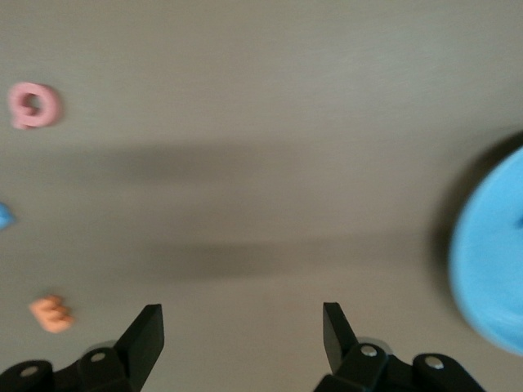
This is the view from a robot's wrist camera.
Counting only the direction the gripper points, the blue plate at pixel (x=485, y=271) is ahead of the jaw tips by 3.9 in.
